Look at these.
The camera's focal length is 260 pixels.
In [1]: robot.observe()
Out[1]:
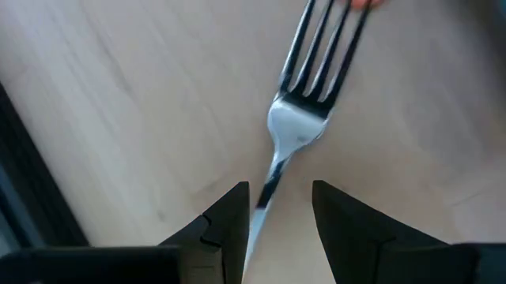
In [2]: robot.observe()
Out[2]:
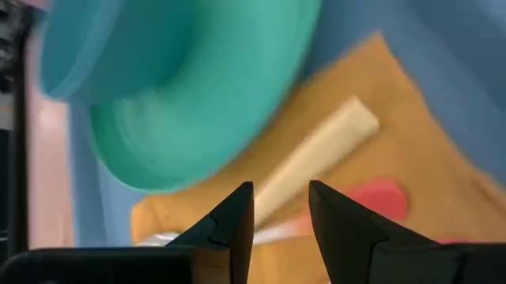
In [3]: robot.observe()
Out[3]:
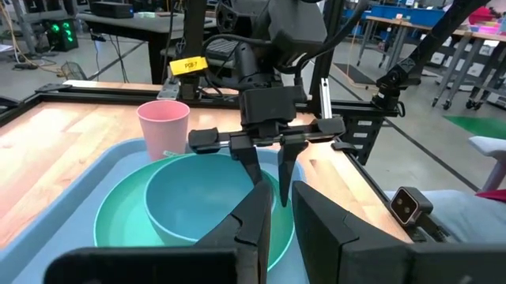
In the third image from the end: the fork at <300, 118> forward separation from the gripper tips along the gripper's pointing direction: 0.5 cm
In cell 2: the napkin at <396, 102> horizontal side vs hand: Right
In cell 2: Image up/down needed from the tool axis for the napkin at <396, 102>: Up
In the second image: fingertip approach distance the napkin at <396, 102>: 3.7 cm
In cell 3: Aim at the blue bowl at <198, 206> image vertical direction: Down
